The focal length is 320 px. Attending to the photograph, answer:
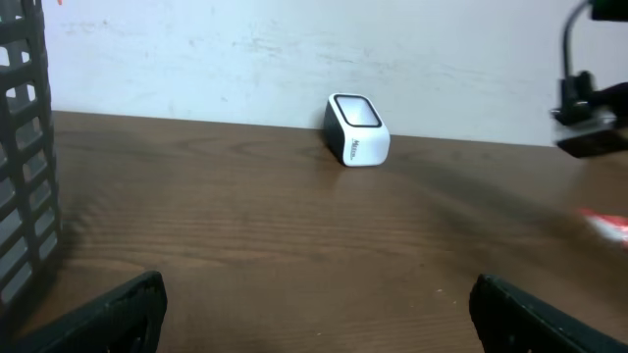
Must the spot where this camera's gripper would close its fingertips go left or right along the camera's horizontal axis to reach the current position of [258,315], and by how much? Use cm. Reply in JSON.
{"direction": "left", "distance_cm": 4.9}

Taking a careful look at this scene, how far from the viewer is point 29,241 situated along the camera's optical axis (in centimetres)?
20.8

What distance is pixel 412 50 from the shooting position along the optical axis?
1.992 feet

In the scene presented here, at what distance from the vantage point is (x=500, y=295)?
8.1 cm

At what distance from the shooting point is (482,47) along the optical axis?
63.6cm

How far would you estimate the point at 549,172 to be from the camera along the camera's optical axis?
27.07 inches

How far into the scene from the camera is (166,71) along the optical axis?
53.2 cm

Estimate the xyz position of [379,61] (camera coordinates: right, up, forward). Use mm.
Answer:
(119, 221, 605)

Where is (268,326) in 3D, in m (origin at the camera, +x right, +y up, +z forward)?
(-0.041, -0.126, 0.268)

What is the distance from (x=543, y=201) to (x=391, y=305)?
1.389 ft

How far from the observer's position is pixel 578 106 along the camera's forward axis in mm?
239

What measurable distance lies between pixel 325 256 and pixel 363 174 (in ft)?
0.687

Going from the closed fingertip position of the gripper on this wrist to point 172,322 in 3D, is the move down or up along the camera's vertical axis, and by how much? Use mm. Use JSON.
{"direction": "down", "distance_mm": 83}

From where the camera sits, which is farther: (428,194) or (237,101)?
(237,101)

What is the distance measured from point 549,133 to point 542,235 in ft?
1.538

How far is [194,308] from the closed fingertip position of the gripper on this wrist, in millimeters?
216

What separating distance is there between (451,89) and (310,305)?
56.6 centimetres

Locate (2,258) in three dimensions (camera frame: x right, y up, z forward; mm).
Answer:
(-187, -48, 188)

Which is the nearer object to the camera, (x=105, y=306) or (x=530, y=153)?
(x=105, y=306)

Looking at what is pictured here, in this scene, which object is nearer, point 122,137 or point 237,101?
point 122,137

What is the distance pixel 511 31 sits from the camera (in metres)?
0.632

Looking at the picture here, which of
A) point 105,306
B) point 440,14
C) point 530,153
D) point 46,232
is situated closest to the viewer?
point 105,306

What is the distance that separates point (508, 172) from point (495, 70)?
0.218 metres

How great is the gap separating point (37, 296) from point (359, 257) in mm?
290

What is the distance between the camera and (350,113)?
540mm

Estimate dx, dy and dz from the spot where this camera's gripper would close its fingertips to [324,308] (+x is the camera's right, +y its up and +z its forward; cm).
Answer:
(0.8, -8.7, 19.8)

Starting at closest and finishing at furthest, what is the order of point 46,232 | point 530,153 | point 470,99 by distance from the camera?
point 46,232 → point 470,99 → point 530,153
